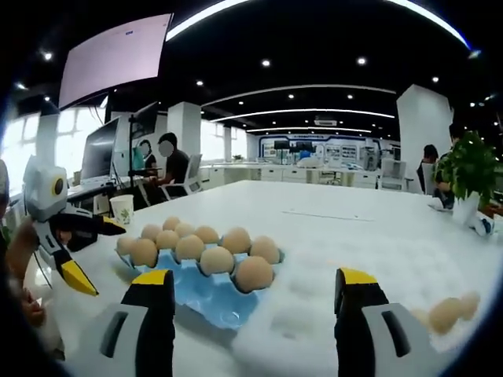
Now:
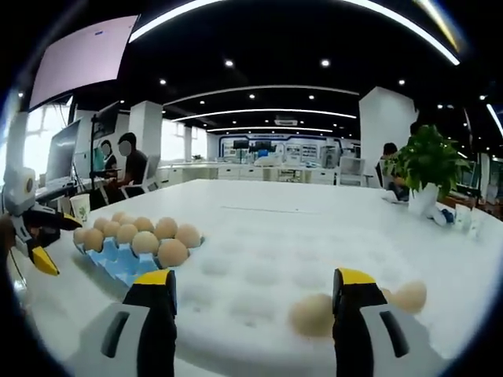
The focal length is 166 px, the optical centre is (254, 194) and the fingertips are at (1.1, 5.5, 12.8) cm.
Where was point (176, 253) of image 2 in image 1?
[257, 271]
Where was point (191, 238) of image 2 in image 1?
[269, 253]
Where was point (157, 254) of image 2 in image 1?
[233, 272]
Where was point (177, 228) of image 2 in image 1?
[250, 241]
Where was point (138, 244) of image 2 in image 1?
[208, 262]
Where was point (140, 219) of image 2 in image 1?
[202, 228]
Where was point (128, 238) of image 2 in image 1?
[192, 253]
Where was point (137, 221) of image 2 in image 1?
[198, 231]
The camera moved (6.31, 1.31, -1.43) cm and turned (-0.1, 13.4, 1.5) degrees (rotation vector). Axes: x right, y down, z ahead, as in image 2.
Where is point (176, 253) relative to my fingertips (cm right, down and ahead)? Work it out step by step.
In image 1: (257, 271)
Lens distortion: too large to triangulate
Estimated depth ~ 17.3 cm
Right of the camera ~ -9.2 cm
Down from the camera ~ 7.0 cm
From the fingertips = (right, down, depth) - fingertips = (-9.2, 7.0, 17.3) - (1.1, 5.5, 12.8) = (-10.3, 1.5, 4.5) cm
Would the fingertips close on that exact spot? no
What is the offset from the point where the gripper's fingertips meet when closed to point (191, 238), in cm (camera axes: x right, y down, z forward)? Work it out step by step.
In image 1: (269, 253)
Lens distortion: too large to triangulate
Estimated depth ~ 21.8 cm
Right of the camera ~ -8.9 cm
Down from the camera ~ 6.2 cm
From the fingertips = (right, down, depth) - fingertips = (-8.9, 6.2, 21.8) - (1.1, 5.5, 12.8) = (-10.0, 0.7, 9.0) cm
Would the fingertips close on that exact spot? no
